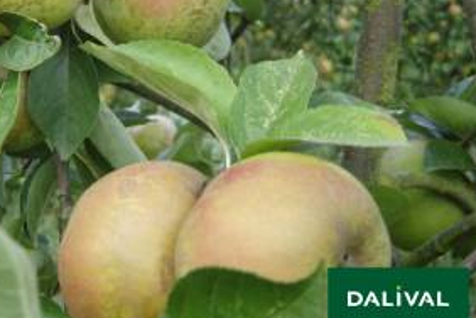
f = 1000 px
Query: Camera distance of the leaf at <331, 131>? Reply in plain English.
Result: Seen from the camera, the leaf at <331, 131> lies at a depth of 16.1 inches.
